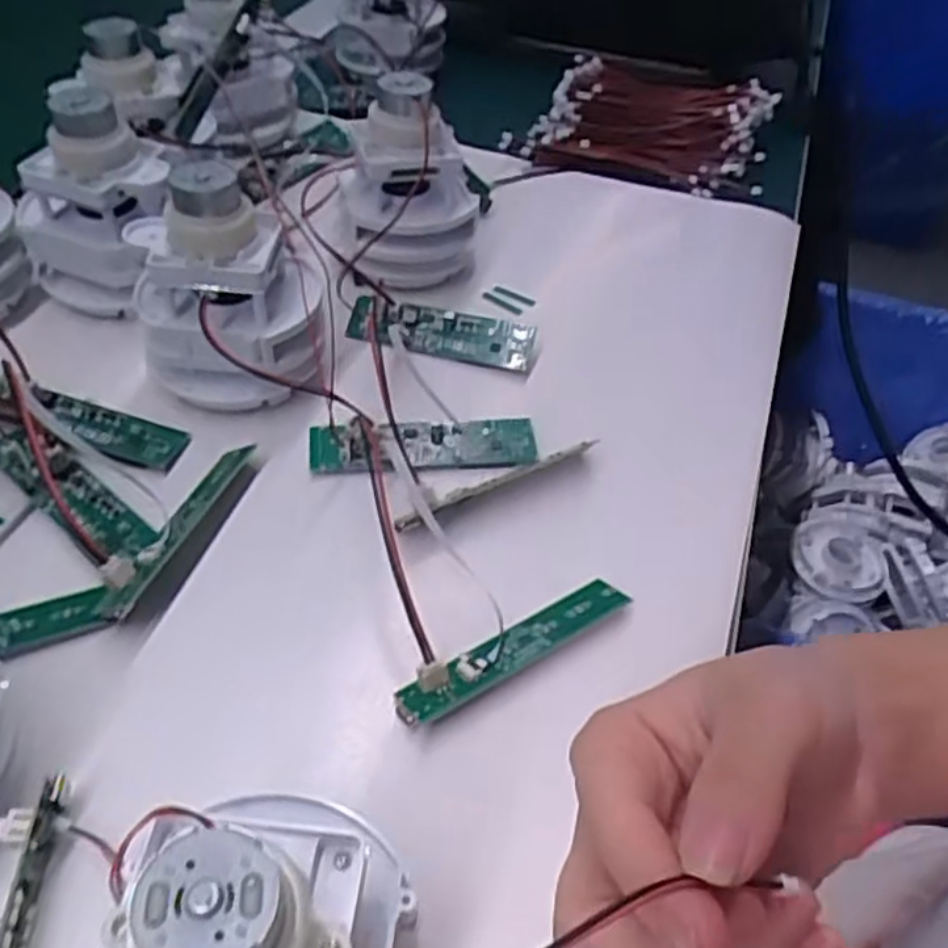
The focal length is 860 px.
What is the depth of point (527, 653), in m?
0.266
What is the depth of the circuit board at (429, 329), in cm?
37.6
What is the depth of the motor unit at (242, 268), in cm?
32.5
